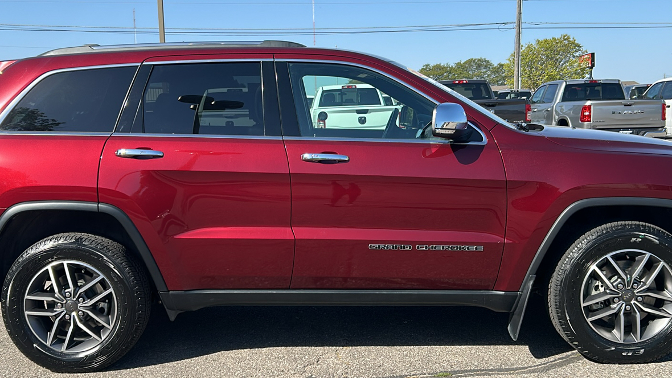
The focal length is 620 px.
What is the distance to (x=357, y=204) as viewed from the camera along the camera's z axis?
3.32 metres

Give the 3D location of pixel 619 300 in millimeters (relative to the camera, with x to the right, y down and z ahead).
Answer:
(1564, 617, 3465)

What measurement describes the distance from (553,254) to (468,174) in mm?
743

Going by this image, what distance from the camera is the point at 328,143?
337 centimetres

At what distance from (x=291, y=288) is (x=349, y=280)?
0.33 m

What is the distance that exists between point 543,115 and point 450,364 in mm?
12878

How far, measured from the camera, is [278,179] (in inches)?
130

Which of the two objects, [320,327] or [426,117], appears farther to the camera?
[320,327]

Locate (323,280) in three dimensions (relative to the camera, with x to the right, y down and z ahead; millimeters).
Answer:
(-69, 510, 3446)

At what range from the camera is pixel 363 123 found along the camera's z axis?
3.52 metres

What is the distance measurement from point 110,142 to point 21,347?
125 cm

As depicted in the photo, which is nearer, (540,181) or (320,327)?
(540,181)

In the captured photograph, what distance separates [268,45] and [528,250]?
1.88m

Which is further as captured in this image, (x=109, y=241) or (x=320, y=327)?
(x=320, y=327)

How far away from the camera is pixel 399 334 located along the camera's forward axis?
3.99m

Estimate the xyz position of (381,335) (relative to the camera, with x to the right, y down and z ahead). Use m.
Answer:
(0.29, 0.94, 3.98)

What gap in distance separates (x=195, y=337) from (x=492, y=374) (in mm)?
1841

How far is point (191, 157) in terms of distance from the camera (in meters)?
3.32

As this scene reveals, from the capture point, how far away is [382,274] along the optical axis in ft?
11.2

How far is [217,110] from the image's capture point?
137 inches

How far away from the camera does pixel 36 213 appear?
3.41 meters
